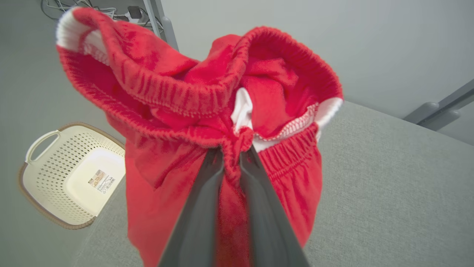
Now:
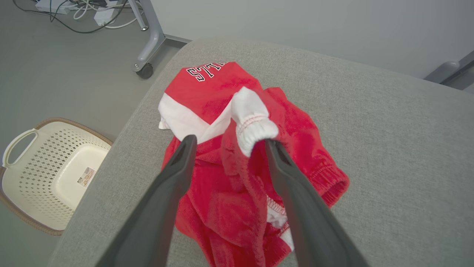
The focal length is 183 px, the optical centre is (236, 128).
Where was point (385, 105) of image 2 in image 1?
[363, 139]
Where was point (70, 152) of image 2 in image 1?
[84, 154]
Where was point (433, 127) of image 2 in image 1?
[400, 160]
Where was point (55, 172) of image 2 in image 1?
[68, 171]
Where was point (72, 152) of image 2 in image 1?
[86, 155]
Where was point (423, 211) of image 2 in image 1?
[384, 225]
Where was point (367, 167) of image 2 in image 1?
[343, 188]
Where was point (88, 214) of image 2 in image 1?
[119, 209]
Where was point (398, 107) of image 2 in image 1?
[373, 142]
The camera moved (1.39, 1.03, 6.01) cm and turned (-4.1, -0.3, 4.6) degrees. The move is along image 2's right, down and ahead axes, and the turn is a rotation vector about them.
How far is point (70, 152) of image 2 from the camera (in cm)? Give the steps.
Same point in image 1: (84, 154)
Lens distortion: too large to triangulate
Depth by eye ≈ 54.2 cm
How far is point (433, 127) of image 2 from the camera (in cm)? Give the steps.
Same point in image 1: (400, 160)
Lens distortion: too large to triangulate
Depth by eye ≈ 21.4 cm
